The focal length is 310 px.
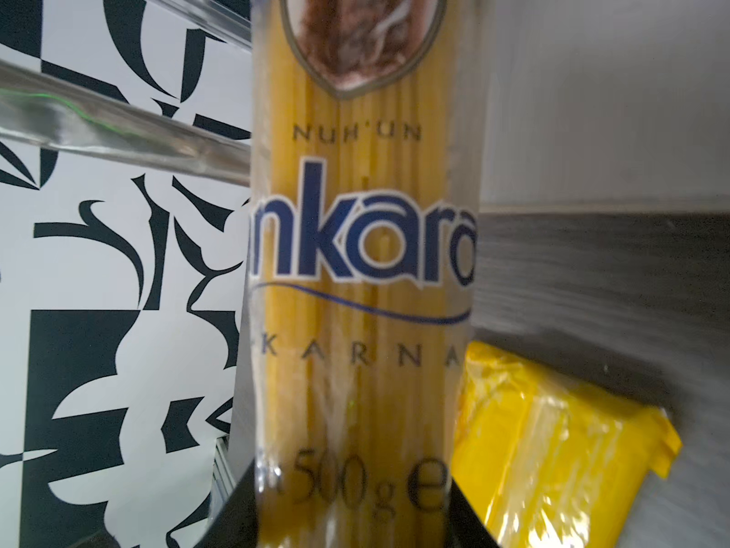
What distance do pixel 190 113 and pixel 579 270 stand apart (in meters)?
0.585

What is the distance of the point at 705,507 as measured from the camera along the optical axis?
0.119 m

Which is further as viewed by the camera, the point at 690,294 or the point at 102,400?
the point at 102,400

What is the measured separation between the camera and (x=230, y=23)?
502mm

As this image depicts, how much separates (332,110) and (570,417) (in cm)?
14.2

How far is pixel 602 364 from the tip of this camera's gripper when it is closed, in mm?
126

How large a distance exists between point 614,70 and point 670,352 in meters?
0.113

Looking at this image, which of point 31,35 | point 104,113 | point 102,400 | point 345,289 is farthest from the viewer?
point 102,400

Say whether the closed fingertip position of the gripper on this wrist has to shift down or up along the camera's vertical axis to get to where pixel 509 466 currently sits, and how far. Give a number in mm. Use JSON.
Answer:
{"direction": "down", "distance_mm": 33}

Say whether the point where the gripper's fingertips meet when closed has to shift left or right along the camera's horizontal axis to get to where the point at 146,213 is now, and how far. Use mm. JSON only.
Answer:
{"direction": "left", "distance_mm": 353}

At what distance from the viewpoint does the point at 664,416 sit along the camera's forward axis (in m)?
0.120

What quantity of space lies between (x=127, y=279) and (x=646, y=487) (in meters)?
0.619

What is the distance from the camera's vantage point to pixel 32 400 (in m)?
0.428

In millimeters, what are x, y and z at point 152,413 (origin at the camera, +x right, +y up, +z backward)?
(-387, -237, -532)

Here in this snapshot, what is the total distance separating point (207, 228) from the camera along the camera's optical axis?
0.542 meters

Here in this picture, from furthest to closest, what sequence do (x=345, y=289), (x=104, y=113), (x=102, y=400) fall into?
(x=102, y=400), (x=104, y=113), (x=345, y=289)

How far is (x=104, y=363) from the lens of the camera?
47.8cm

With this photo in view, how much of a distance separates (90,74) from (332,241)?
0.590m

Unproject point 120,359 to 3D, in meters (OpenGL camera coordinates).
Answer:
(-0.413, -0.135, -0.491)

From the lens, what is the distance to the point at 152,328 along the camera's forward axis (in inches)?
20.20

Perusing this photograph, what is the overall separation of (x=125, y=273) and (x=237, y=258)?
0.177 m

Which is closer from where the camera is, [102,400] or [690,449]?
[690,449]

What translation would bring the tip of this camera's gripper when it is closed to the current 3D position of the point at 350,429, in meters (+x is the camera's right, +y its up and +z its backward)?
(0.003, 0.023, 0.035)

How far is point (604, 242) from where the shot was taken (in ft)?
0.479

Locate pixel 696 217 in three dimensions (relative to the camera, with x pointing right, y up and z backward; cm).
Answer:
(12.6, 2.0, -12.5)

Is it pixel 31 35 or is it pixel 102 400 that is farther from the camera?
pixel 102 400

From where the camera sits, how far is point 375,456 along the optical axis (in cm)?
5.9
